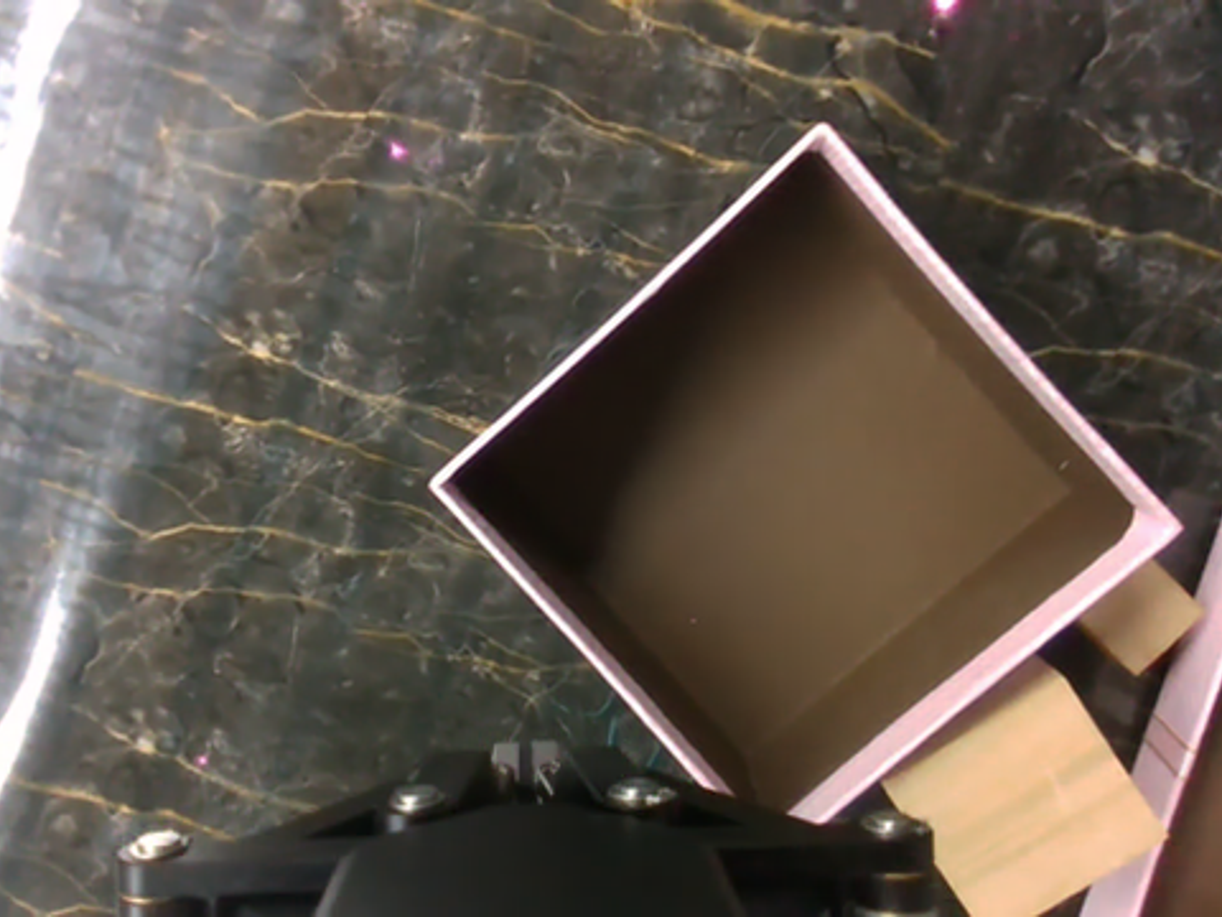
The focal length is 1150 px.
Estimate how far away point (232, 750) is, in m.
0.41
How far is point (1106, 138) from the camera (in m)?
0.37
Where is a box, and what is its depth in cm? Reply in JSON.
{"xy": [798, 495], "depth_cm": 38.3}
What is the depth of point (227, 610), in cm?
40.2
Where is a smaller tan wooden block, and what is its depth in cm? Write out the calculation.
Position in the image: (1146, 612)
Edge pixels: (1107, 651), (1174, 584)
Apparent size = √((1174 - 1107)² + (651 - 584)²) = 95 px
Real size ≈ 2.8 cm
Distance from the camera = focal length × real size / apparent size = 1150 × 2.8 / 95 = 33.9 cm
